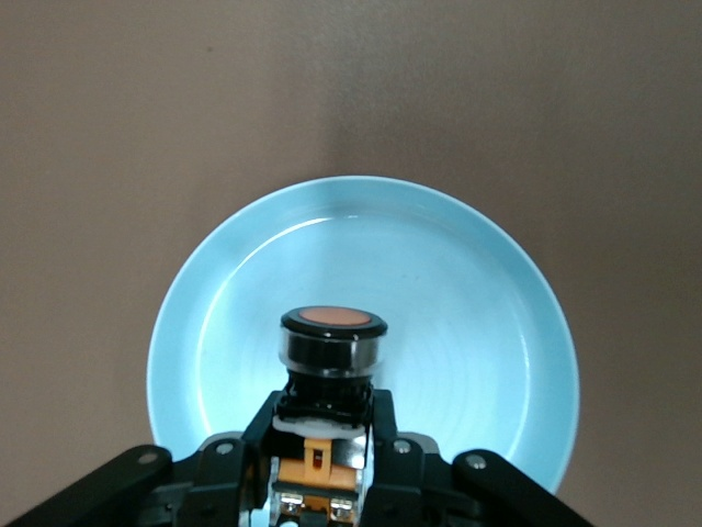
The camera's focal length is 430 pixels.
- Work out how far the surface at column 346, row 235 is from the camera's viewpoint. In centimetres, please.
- Approximately 19 cm.
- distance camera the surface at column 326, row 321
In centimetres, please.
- Approximately 14 cm.
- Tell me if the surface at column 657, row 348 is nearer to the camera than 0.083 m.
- No.
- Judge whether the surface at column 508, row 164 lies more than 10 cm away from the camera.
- Yes.
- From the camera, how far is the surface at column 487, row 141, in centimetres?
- Approximately 19 cm.
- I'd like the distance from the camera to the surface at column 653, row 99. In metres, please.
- Approximately 0.19 m.
